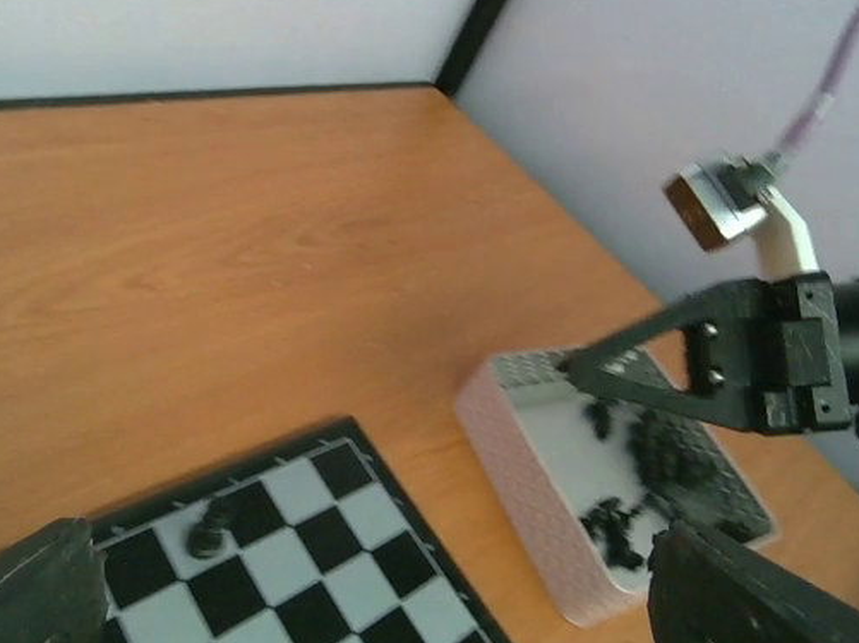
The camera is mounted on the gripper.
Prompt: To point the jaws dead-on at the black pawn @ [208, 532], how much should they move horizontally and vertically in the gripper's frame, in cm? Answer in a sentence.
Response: To center the black pawn @ [208, 532] on the tool axis, the gripper moves 8.3 cm to the left and 16.2 cm down.

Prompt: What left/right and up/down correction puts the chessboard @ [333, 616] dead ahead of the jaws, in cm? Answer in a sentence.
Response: Along its own axes, the gripper should go toward the chessboard by 2.1 cm to the left and 20.2 cm down.

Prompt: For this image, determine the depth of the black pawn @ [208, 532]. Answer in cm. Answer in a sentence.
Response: The distance from the camera to the black pawn @ [208, 532] is 33.0 cm.

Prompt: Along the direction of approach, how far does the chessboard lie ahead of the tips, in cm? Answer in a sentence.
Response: The forward offset of the chessboard from the gripper's fingertips along the gripper's axis is 16.9 cm.

